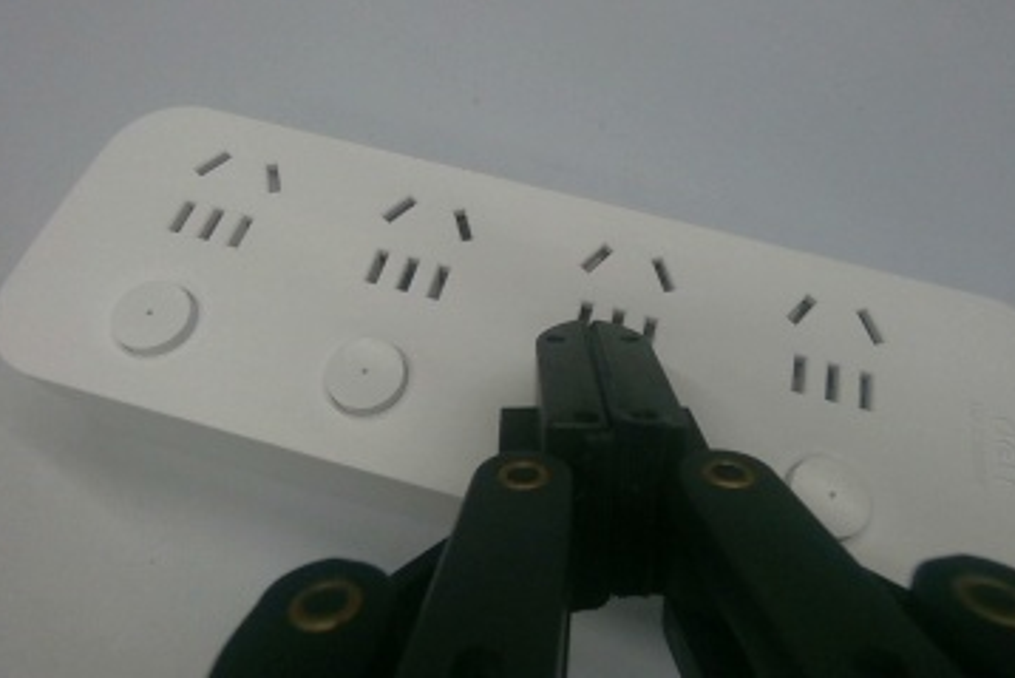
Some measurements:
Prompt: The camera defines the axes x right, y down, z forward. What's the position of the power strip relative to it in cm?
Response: (-4.3, -1.0, 11.7)

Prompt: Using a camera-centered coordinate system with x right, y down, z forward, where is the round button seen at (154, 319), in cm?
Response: (-6.6, -0.4, 11.1)

